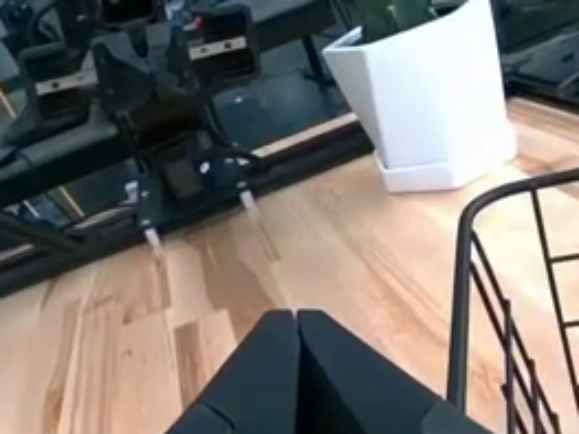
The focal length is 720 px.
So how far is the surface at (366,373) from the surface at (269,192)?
683 mm
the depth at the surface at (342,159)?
779 mm
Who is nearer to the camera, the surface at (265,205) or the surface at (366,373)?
the surface at (366,373)
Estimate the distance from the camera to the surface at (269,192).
763 mm
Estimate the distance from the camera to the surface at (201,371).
480 mm
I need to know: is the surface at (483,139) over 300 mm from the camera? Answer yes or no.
yes
